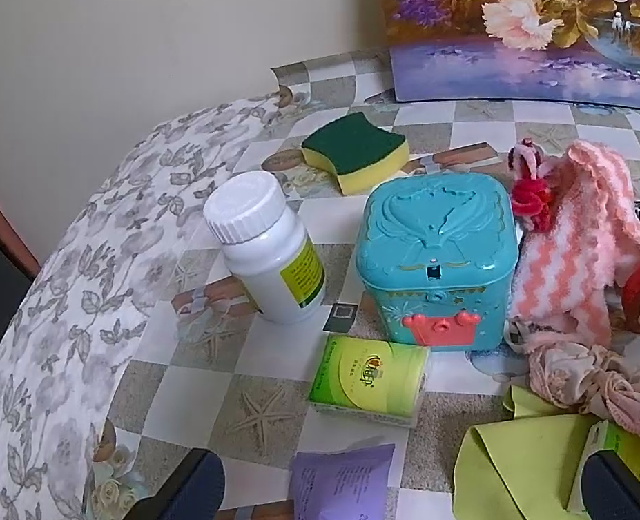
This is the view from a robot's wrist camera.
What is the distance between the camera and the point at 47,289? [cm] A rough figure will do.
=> The point at 47,289 sits about 50cm away.
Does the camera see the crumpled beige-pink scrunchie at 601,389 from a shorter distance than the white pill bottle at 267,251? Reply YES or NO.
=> YES
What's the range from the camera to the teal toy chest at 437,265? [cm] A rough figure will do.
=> Depth: 19cm.
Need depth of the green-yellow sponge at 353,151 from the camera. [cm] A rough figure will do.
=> 39cm.
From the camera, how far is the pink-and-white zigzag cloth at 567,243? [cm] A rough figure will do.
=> Somewhere near 22cm.
